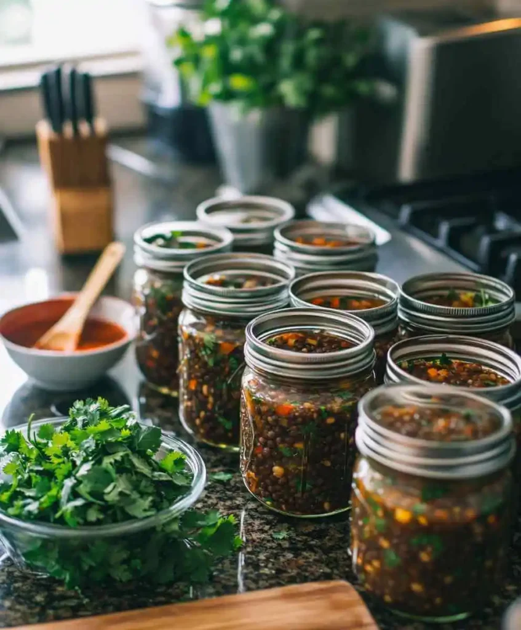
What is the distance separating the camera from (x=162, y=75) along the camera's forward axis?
2.17 meters

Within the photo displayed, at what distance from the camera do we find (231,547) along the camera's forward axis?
0.88 meters

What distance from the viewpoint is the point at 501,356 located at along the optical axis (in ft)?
2.90

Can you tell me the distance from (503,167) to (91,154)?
2.47ft

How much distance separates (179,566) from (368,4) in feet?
4.72

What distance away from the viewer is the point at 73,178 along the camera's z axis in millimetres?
1729

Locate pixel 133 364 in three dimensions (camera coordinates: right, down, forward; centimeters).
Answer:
(-18, 7, 134)

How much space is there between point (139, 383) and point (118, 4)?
1.56 metres

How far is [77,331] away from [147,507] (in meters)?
0.49

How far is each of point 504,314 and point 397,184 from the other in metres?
0.71

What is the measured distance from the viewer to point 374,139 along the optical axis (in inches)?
74.9

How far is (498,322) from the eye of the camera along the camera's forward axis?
0.95 meters

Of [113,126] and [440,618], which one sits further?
[113,126]

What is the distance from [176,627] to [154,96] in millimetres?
1625

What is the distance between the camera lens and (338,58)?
1781 mm

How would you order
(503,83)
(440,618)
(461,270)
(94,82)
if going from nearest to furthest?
(440,618), (461,270), (503,83), (94,82)

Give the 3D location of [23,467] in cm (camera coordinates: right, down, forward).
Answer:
(-22, 14, 88)

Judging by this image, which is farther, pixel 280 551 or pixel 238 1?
pixel 238 1

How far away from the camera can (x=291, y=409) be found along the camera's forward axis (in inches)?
34.9

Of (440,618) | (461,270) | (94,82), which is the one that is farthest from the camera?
(94,82)

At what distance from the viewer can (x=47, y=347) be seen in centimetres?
126

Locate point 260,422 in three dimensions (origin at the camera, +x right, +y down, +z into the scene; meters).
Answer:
(0.00, 0.10, 0.92)

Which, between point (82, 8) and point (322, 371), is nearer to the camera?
point (322, 371)
